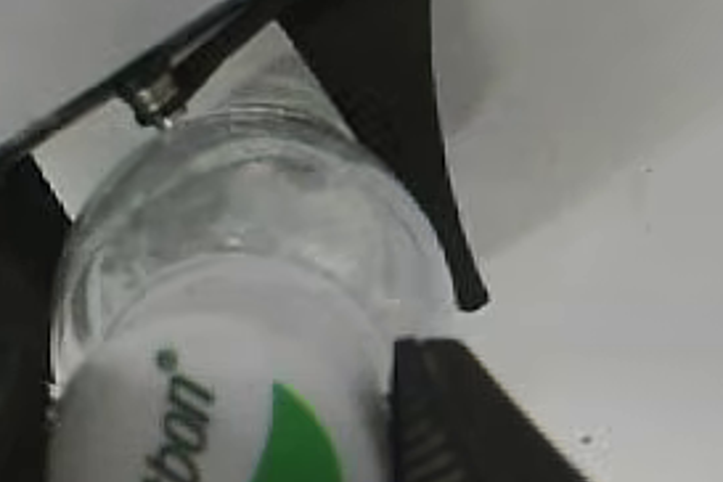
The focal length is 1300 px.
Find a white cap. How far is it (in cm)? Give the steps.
Pixel: (221, 451)
Opposite edges: (51, 459), (387, 459)
Apparent size = 387 - 51 = 336 px
Physical size ~ 2.9 cm
Distance = focal length * physical size / apparent size = 1300 * 2.9 / 336 = 11.2 cm
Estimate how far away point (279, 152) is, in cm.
17.8
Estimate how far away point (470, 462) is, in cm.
9.4
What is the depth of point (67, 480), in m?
0.111
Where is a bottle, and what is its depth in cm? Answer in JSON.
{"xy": [250, 266], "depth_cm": 12.0}
